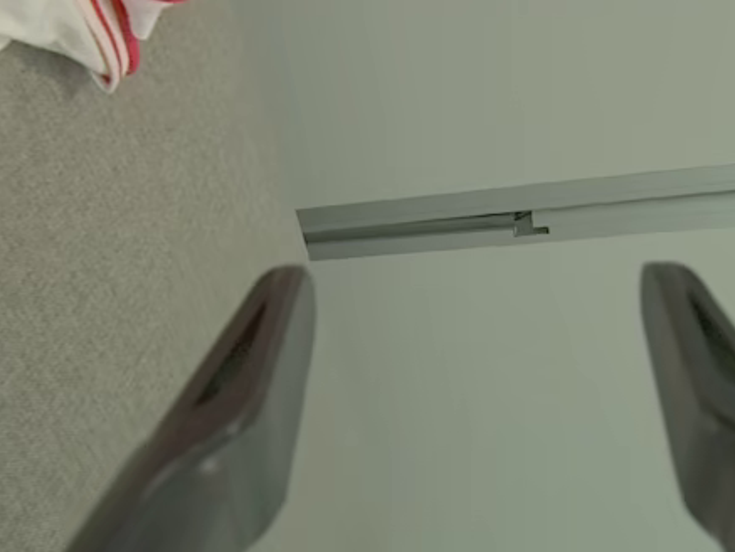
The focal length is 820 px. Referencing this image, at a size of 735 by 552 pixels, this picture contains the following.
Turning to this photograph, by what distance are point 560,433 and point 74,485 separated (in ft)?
2.515

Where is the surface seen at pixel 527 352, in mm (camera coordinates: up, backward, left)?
(-82, -874, -171)

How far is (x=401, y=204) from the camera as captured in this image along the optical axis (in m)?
0.794

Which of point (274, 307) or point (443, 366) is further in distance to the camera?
point (443, 366)

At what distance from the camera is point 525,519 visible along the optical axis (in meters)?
1.010

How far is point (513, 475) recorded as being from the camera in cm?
97.2

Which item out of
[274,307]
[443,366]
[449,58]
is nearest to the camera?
[274,307]

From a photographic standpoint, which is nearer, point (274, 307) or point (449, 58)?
point (274, 307)

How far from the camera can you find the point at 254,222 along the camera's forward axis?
387mm

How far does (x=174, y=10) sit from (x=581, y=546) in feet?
2.925

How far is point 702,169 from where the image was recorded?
724mm

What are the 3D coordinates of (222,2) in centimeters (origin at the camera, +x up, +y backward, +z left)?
(13.1, -40.1, 6.8)

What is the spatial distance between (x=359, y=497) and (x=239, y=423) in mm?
465

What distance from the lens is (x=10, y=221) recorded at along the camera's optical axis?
216 millimetres

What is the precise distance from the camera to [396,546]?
3.469 feet

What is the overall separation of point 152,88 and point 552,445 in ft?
2.461

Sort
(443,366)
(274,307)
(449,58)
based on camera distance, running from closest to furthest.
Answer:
(274,307) < (449,58) < (443,366)

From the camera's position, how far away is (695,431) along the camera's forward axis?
0.078m

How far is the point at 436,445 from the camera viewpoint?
96.1 centimetres

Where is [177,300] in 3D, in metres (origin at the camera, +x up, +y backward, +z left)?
(-0.008, -0.296, 0.064)

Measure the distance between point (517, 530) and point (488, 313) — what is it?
0.328 m

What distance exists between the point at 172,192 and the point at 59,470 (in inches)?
4.29
